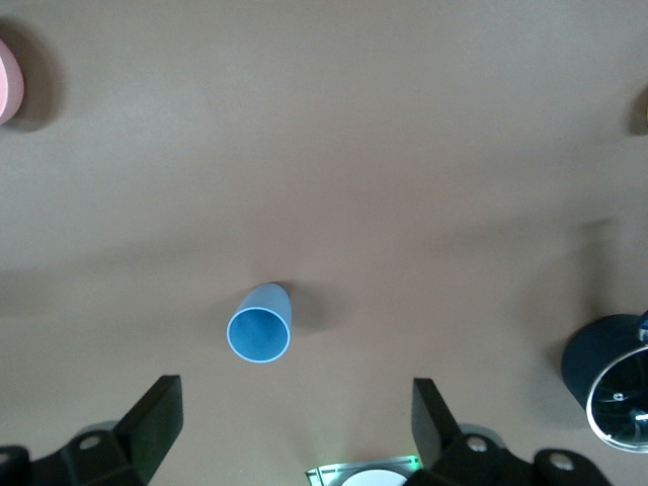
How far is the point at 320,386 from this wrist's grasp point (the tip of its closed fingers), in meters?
0.499

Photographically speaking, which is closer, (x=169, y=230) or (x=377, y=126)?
(x=377, y=126)

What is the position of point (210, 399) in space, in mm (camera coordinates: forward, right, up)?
(653, -195, -259)

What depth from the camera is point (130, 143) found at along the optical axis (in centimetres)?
52.4

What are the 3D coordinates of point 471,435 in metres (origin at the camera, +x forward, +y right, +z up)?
(0.109, 0.040, -0.053)

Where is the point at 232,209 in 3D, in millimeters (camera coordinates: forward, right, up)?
(546, -131, 49)

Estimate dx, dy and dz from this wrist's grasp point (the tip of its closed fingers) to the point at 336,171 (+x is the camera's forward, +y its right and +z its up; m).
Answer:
(0.358, 0.024, 0.157)

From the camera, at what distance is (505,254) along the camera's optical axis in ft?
1.790

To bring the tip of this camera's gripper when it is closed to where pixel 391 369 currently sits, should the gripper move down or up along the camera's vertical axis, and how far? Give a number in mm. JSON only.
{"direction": "down", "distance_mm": 136}

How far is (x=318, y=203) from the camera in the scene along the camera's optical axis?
537 mm

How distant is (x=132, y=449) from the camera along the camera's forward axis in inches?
4.45

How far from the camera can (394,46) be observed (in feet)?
1.543

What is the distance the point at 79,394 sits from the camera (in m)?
0.664

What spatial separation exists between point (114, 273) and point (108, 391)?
222mm

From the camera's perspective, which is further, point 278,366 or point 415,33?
point 278,366

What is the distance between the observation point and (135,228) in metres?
0.563

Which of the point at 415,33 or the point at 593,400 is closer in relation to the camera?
the point at 415,33

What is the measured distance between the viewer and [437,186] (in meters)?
0.521

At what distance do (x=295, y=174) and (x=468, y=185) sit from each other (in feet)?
0.757

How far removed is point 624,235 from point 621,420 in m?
0.255

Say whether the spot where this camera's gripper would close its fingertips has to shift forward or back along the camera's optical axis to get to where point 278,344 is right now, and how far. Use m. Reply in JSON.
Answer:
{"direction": "forward", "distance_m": 0.349}

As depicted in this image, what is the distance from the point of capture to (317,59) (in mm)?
479

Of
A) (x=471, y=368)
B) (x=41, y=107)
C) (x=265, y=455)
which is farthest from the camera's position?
(x=265, y=455)

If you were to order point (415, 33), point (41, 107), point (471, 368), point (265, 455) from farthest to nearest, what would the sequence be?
point (265, 455) → point (471, 368) → point (41, 107) → point (415, 33)

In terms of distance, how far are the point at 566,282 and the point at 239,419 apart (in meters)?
0.558

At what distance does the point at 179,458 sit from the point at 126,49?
66.5 centimetres

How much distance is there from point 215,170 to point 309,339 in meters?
0.287
